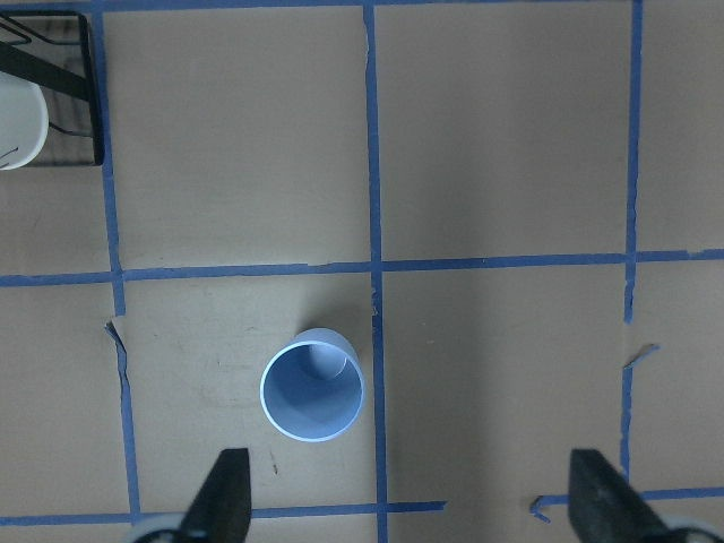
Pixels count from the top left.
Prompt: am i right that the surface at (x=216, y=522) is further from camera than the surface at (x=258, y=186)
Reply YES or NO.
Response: NO

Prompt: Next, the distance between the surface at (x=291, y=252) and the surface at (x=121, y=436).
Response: It comes to 240 mm.

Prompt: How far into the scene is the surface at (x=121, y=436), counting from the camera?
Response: Its depth is about 500 mm.

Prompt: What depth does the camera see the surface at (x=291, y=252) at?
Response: Roughly 487 mm from the viewpoint.

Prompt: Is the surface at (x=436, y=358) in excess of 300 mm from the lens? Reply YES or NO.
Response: YES

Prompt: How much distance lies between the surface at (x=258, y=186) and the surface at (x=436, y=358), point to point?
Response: Close to 231 mm.

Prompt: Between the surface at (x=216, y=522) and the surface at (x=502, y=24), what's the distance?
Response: Approximately 477 mm.

